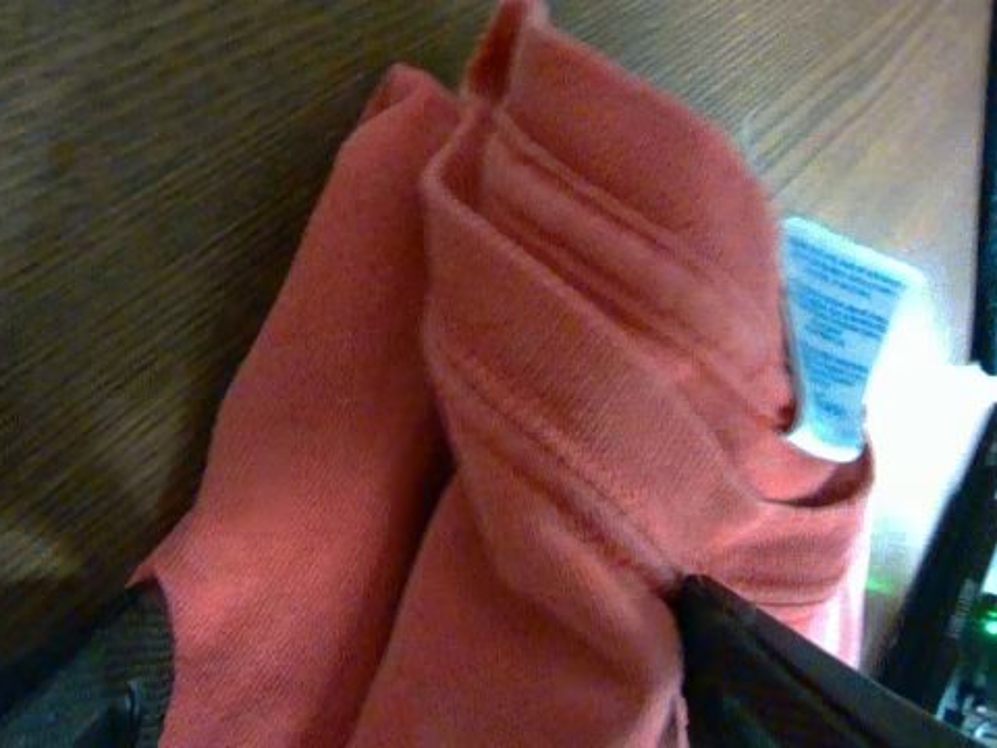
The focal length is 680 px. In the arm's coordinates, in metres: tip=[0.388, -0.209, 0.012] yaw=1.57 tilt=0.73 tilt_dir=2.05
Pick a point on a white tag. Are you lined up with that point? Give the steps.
White tag: pixel (846, 283)
Going straight down, the gripper lands at: (419, 613)
Offset right in the picture ≈ 0.073 m
Offset up in the picture ≈ 0.046 m
Picture right, in the arm's axes = (cos(yaw), sin(yaw)) = (cos(1.57), sin(1.57)) = (0.001, 1.000)
Picture up, in the arm's axes = (-sin(yaw), cos(yaw)) = (-1.000, 0.001)
Move = offset right × picture right + offset up × picture up = 0.073 × (0.001, 1.000) + 0.046 × (-1.000, 0.001) = (-0.046, 0.073) m
Goal = tip + move = (0.388, -0.209) + (-0.046, 0.073) = (0.342, -0.136) m
Distance to move = √((-0.046)² + 0.073²) = 0.086 m
Lined up (within 0.02 m)? 0.086 ≥ 0.02, so no
